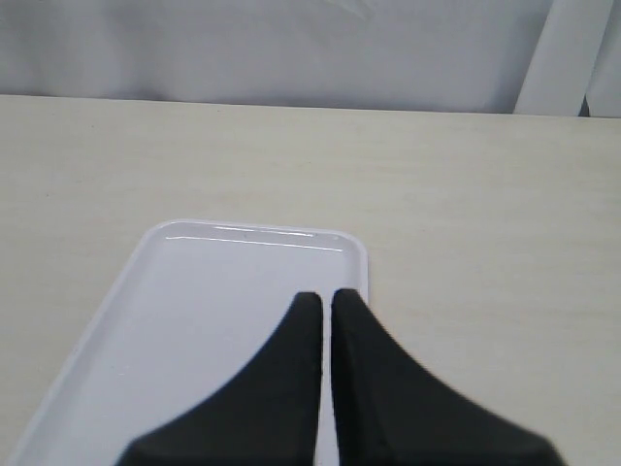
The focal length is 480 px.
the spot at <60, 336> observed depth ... 32.8 cm
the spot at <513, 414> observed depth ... 28.6 cm
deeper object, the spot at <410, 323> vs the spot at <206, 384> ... the spot at <410, 323>
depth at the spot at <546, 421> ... 28.3 cm
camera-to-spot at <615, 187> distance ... 50.6 cm
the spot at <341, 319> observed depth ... 9.8 cm
